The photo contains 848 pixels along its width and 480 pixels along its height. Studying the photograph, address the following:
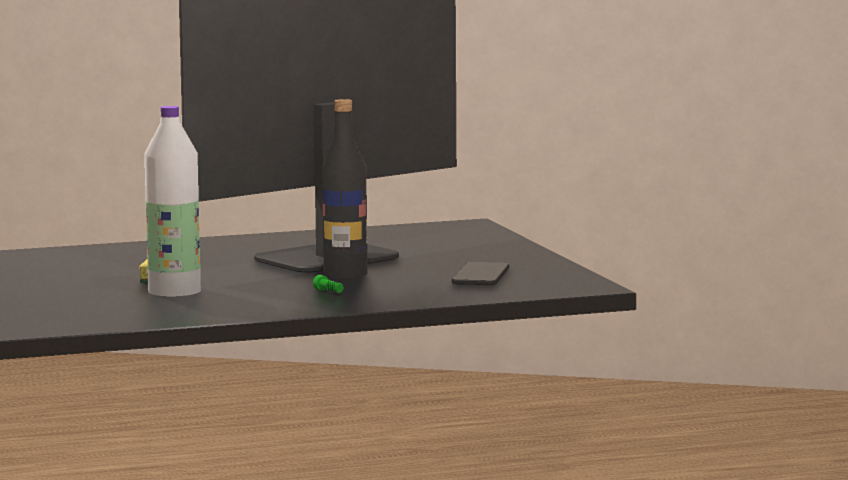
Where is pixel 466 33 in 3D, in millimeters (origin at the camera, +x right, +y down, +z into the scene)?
(110, -536, 6836)

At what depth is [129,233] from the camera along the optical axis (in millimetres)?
7178

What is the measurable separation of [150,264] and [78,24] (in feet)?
9.280

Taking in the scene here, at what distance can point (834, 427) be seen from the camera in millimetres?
6391

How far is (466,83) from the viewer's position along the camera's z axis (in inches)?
270.08

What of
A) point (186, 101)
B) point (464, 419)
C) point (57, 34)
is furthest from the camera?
point (57, 34)

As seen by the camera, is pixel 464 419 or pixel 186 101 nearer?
pixel 186 101

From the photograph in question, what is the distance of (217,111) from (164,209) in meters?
0.233

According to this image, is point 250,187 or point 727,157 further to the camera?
point 727,157

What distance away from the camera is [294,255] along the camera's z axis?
466.7cm

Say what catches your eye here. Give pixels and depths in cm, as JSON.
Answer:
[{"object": "bolt", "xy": [326, 284], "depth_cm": 438.8}, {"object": "bottle", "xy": [172, 209], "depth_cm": 435.1}]

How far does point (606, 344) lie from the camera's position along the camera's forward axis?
6.891 metres

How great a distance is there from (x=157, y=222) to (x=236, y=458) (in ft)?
6.165

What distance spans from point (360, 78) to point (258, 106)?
8.78 inches

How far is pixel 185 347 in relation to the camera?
719.7 centimetres

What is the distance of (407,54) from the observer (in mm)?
4732

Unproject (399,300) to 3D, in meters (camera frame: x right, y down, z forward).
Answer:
(-0.040, 0.099, 4.329)

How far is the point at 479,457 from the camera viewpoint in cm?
615.0
